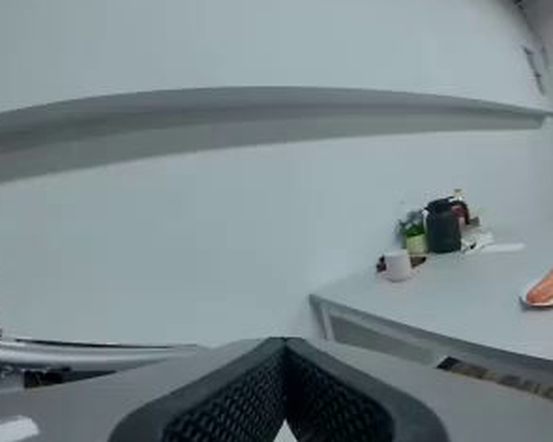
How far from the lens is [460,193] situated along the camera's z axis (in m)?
1.101

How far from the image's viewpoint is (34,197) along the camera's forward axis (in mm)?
709

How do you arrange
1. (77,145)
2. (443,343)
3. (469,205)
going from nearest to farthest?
(443,343) < (77,145) < (469,205)

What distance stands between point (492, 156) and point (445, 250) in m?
1.092

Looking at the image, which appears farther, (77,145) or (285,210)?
(285,210)

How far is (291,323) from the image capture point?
40.01 inches

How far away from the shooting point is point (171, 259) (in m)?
0.863

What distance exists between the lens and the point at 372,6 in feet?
3.556

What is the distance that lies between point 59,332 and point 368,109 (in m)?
1.450

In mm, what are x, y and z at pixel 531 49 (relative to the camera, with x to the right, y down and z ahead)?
(2731, -1773, 2047)

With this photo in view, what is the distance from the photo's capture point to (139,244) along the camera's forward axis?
82.9 centimetres

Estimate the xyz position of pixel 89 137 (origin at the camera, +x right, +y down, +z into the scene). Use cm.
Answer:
(-58.8, -24.9, 77.3)

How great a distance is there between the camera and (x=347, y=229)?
3.669ft

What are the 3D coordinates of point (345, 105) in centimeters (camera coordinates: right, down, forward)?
(30.0, -49.7, 114.1)

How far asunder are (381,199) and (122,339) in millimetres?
1112

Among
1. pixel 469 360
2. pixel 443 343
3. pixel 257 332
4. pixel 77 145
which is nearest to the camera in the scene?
pixel 469 360

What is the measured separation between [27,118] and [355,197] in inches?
46.27

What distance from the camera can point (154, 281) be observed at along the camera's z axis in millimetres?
842

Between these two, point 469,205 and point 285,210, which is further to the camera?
point 469,205

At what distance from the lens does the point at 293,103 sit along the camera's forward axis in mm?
1024

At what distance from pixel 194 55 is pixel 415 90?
3.197 feet

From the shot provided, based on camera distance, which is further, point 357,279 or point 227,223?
point 357,279

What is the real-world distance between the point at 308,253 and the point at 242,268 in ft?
0.833
